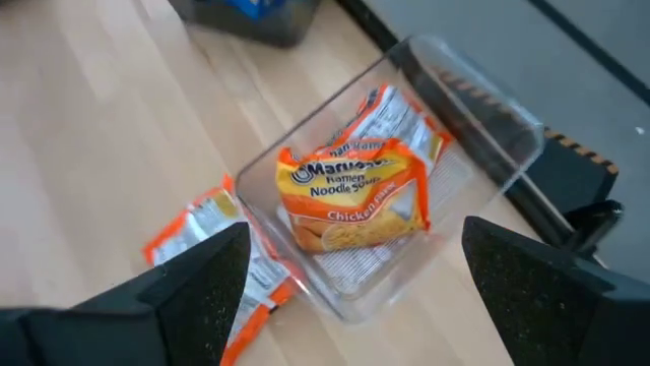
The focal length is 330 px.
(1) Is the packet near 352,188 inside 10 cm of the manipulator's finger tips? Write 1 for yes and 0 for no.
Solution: 0
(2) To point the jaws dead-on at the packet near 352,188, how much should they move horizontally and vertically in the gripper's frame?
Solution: right: 1.3 cm, then down: 5.1 cm
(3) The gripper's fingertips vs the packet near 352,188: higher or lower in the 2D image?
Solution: lower
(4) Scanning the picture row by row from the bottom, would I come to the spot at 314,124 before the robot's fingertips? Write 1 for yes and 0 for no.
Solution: 0
